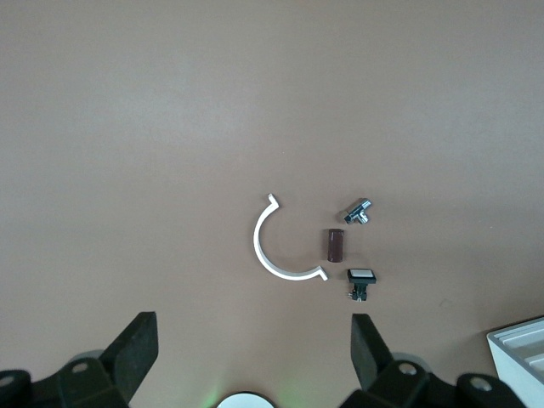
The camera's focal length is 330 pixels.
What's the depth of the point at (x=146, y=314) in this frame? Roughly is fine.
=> The point at (x=146, y=314) sits about 6 inches away.
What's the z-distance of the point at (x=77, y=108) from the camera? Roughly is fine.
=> Roughly 25 inches.
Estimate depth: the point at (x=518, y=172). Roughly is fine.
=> Somewhere near 24 inches.
